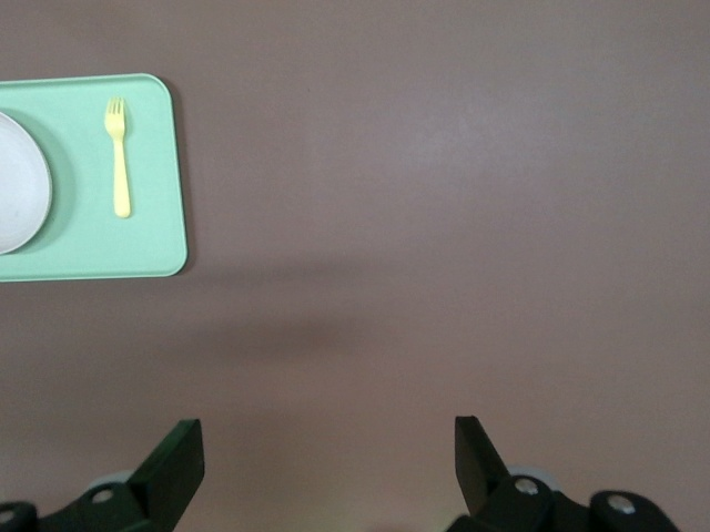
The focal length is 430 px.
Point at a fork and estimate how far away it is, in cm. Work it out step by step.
Location: (117, 154)
Edges: (113, 98), (120, 217)
Span in pixels = √((120 - 113)² + (217 - 98)²) = 119 px
Physical span ≈ 15.7 cm
Depth = focal length · physical span / span in pixels = 430 · 15.7 / 119 = 56.7 cm
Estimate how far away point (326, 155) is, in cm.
56.0
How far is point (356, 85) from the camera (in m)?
0.54
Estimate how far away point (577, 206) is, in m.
0.55
